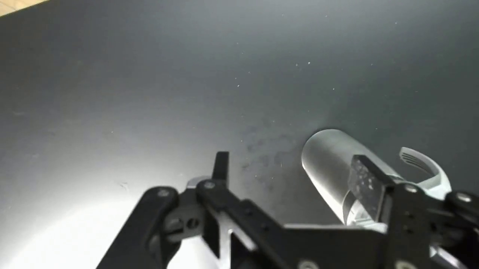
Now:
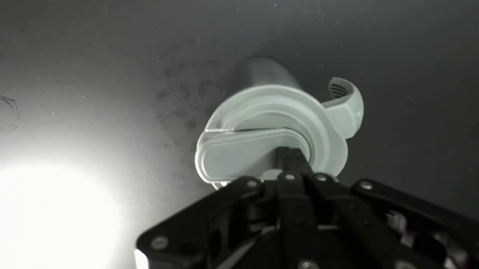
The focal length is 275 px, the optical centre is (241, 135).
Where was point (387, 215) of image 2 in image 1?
on the gripper
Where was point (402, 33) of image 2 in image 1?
[442, 96]
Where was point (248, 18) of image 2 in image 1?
[313, 101]
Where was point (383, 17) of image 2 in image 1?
[423, 87]
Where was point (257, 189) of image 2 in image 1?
on the gripper
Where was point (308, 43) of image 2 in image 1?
[363, 113]
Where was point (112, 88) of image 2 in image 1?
[205, 165]
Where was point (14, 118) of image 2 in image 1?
[126, 197]
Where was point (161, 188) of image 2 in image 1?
hidden
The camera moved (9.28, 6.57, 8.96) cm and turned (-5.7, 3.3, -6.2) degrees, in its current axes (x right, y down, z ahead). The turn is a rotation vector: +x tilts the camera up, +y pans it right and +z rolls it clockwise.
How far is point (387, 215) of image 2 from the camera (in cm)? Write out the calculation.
Same point in image 1: it moves with the camera, so can't triangulate
Depth by eye ≈ 11.2 cm
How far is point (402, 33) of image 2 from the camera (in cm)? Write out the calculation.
Same point in image 1: (442, 96)
Lens distortion: small
Corrected for the turn = (442, 96) rotated by (5.7, -3.3, 6.2) degrees = (426, 91)
Shift in y = 91 − 33 = 58 px
Pixels from centre = 91 − 135 = -44 px
Depth = (focal length × move down − pixels from centre × move ahead) ÷ shift = (275 × 6.57 − (-44) × 8.96) ÷ 58 = (1806.75 − (-394.24)) ÷ 58 = 2200.99 ÷ 58 = 37.9 cm
